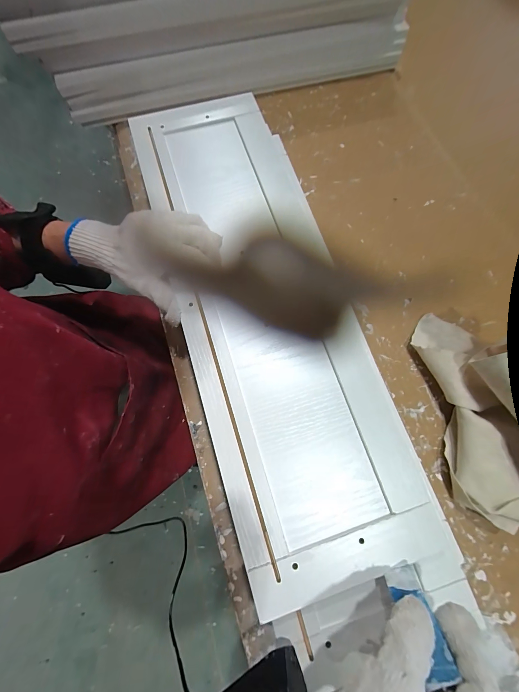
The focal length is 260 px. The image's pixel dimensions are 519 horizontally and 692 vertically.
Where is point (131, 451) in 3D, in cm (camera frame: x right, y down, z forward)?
(-15.9, 13.1, 32.8)

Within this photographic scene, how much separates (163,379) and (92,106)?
17.98 inches

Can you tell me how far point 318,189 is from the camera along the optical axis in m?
0.42

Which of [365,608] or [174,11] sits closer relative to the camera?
[365,608]

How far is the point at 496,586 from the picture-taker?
0.29 meters

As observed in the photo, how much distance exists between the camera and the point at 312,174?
1.417ft

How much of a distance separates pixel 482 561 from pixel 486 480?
0.09 metres

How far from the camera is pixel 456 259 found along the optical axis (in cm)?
39.9

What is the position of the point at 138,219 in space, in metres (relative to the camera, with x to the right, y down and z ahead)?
(-0.126, -0.132, 0.274)

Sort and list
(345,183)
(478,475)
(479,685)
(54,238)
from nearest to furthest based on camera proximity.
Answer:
(479,685) → (54,238) → (478,475) → (345,183)

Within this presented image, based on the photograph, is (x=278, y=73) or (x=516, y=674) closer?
(x=516, y=674)

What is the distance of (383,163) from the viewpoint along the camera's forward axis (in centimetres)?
43.8

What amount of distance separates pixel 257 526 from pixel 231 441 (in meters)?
0.08

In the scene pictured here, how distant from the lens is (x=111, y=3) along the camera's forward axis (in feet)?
1.17

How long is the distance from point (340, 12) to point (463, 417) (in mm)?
619

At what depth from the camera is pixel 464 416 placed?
310 mm

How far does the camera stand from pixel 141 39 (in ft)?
1.31

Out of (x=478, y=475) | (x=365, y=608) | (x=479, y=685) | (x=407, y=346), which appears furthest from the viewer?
(x=407, y=346)

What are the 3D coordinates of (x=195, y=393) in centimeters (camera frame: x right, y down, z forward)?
(-8.4, 6.2, 34.6)

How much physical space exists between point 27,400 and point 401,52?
757mm

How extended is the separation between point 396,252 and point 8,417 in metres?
0.47

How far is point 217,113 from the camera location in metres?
0.36
